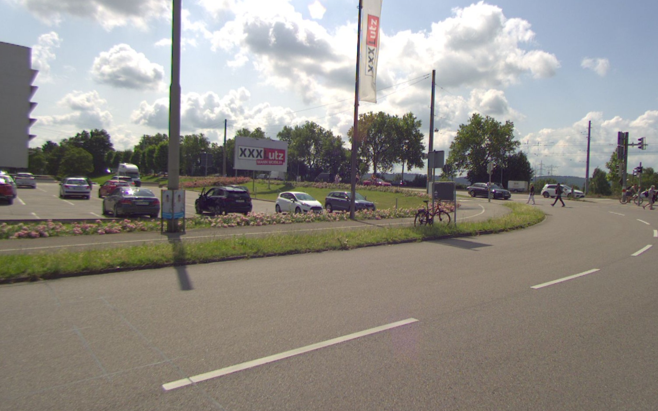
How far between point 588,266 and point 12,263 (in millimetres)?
11111

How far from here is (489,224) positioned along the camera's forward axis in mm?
16798

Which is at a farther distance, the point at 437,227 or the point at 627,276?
the point at 437,227

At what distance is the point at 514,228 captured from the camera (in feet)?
58.3

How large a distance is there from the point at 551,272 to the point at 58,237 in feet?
39.4

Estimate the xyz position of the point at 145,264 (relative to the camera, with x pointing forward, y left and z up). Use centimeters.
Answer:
(874, 360, -111)

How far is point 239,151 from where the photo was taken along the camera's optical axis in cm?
5746

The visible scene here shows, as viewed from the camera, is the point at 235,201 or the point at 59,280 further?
the point at 235,201

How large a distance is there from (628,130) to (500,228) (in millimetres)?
30787

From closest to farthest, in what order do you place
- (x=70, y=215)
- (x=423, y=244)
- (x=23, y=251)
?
(x=23, y=251) < (x=423, y=244) < (x=70, y=215)

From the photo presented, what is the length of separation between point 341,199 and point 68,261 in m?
23.6

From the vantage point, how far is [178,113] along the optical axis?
44.4ft

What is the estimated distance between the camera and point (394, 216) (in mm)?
20582

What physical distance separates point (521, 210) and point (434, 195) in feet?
34.9

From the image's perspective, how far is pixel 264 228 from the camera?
48.8ft

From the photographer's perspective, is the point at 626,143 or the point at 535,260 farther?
the point at 626,143

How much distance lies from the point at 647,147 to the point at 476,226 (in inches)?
1430

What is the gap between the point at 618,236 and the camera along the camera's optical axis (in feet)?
48.8

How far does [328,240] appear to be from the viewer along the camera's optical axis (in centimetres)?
1200

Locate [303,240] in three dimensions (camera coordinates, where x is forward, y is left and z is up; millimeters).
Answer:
(11674, 663, -886)

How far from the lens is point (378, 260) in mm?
9767

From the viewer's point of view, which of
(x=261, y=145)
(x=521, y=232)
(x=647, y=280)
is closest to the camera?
(x=647, y=280)

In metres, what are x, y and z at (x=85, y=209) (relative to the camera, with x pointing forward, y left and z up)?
(24.58, 13.39, -0.21)
